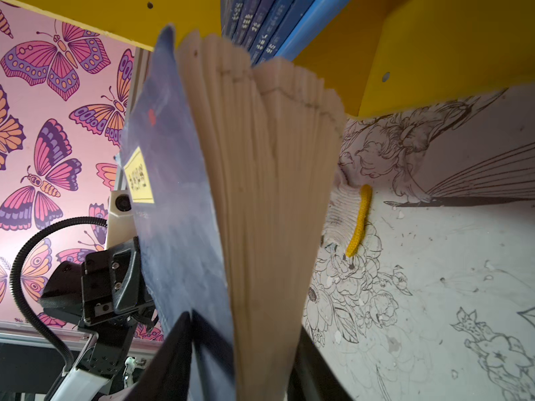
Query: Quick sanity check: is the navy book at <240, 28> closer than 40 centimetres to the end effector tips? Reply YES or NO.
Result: YES
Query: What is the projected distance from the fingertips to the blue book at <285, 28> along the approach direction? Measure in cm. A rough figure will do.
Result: about 13 centimetres
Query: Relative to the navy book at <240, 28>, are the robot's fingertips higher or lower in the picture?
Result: lower
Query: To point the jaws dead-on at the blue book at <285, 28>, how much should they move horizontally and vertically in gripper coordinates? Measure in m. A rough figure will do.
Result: 0.04 metres to the right, 0.11 metres up
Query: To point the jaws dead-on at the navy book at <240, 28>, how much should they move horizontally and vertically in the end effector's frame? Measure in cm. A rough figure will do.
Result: 1 centimetre to the right, 12 centimetres up
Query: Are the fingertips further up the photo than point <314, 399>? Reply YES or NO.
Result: YES
